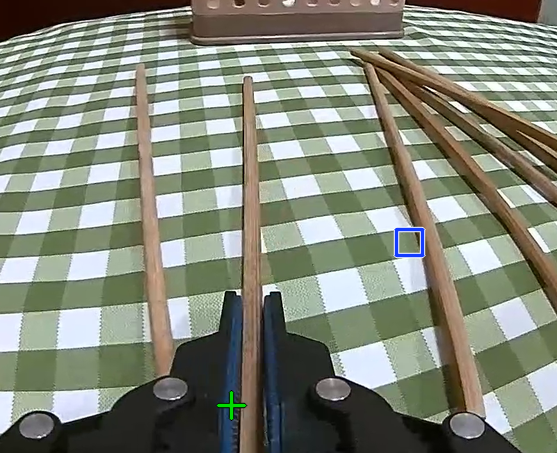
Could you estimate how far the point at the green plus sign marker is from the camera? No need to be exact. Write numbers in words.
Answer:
eight centimetres
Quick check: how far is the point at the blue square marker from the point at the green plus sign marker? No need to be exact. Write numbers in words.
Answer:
ten centimetres
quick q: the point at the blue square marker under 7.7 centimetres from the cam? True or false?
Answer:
false
